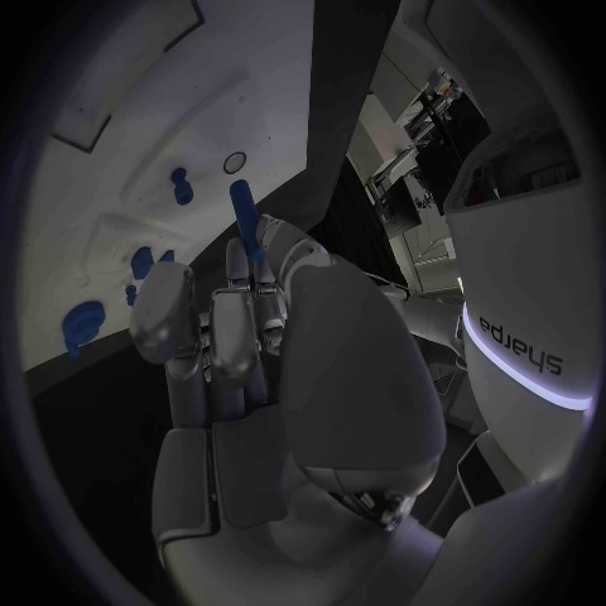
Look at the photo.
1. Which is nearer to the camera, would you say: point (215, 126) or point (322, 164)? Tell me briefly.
Point (215, 126) sits closer.
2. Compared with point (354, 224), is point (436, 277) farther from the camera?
yes
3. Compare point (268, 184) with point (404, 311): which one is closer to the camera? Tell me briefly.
I'd say point (268, 184).
